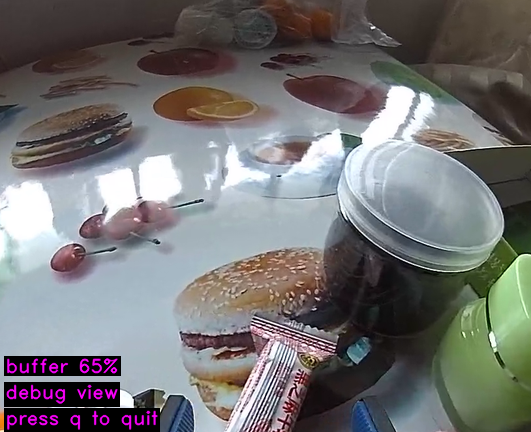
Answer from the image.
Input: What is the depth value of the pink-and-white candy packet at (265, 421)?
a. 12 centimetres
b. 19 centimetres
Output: a
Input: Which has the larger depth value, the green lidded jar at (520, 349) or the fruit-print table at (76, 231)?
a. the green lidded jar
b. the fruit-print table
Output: b
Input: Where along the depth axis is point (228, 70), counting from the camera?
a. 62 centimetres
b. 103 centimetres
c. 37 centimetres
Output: c
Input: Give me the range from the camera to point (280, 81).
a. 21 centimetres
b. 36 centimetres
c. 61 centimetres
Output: b
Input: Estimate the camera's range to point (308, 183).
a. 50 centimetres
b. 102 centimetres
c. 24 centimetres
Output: c
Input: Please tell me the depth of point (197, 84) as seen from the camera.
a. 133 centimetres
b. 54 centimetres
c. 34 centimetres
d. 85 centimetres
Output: c
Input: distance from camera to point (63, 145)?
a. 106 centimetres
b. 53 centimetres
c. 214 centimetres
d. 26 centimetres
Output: d
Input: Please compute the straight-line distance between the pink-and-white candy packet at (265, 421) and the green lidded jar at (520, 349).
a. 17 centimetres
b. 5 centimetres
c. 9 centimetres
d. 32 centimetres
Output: c
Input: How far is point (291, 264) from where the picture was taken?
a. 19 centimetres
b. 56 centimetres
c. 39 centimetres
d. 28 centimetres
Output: a
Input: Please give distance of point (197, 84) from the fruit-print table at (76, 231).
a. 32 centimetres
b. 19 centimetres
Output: b
